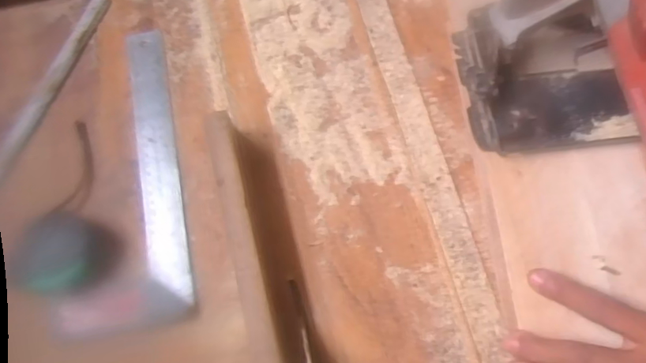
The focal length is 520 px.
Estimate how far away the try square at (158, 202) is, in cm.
49.8
